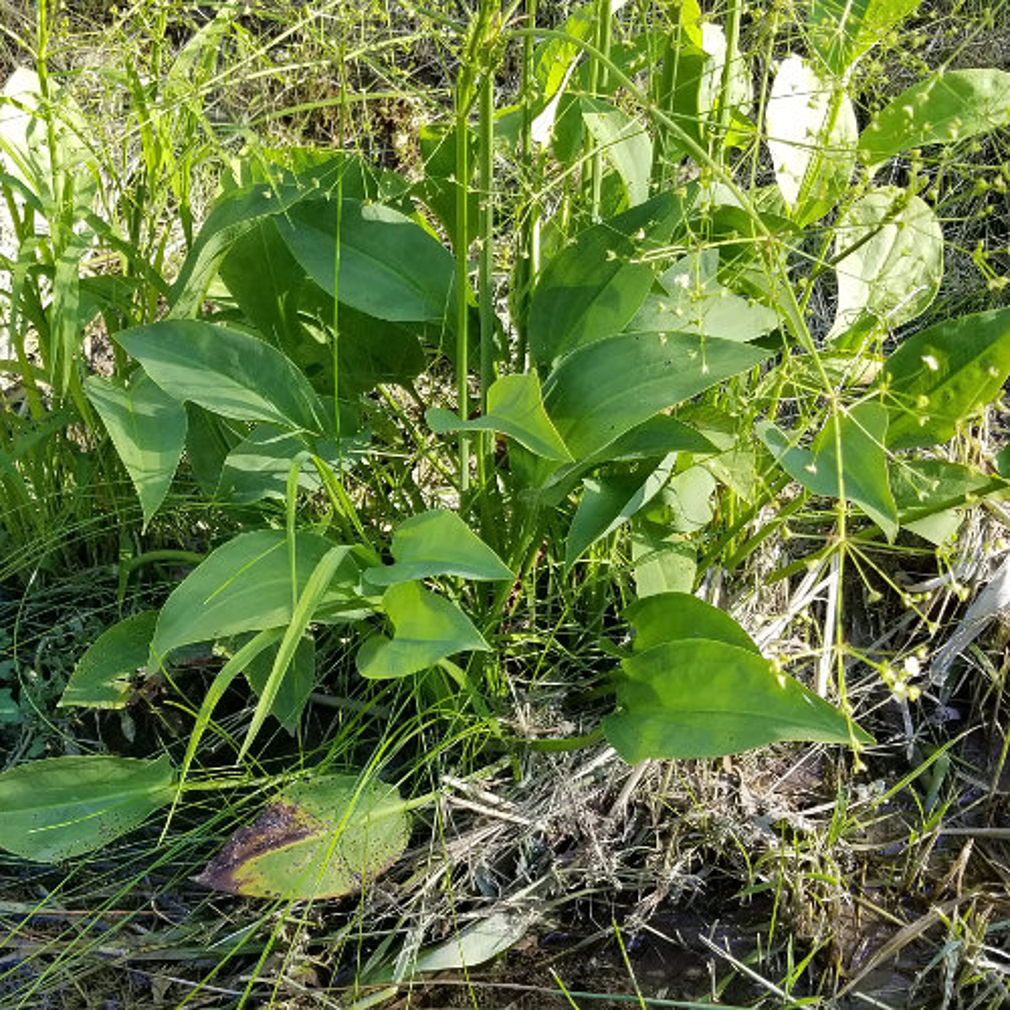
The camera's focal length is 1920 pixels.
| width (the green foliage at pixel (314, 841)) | 0.074 m. |
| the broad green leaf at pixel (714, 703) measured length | 0.151 m. |
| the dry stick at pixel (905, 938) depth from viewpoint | 1.211 m. |
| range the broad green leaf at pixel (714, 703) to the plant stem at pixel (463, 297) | 0.283 m. |
